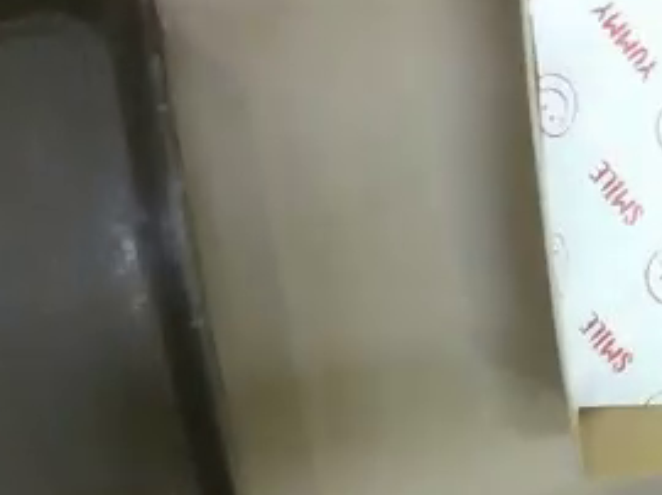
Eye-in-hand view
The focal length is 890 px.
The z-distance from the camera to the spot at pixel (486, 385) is 0.254 metres.
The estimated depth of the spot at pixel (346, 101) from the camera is 0.244 metres.
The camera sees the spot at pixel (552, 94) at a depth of 0.242 metres.
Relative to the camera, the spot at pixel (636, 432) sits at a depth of 0.243 metres.
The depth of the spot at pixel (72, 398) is 0.249 metres.
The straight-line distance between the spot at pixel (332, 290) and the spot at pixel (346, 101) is 0.053 metres.
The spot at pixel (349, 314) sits 0.251 metres from the camera.
